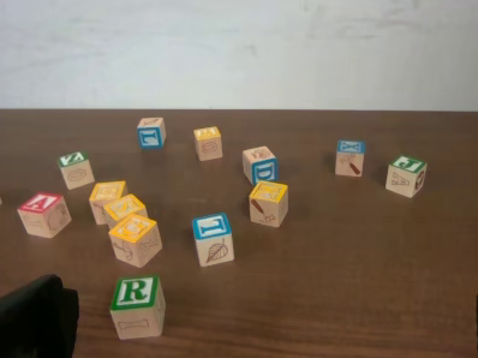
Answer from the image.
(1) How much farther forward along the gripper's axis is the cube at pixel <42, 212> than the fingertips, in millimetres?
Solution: About 239 millimetres
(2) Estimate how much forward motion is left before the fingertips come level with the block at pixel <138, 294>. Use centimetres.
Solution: About 13.8 centimetres
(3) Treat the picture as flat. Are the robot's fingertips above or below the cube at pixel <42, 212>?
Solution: Below
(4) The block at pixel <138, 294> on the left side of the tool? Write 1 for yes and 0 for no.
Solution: 1
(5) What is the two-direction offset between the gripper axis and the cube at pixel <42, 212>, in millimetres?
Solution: 205 millimetres to the left, 130 millimetres down
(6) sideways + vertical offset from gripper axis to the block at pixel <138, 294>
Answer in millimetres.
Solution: 85 millimetres to the left, 133 millimetres down
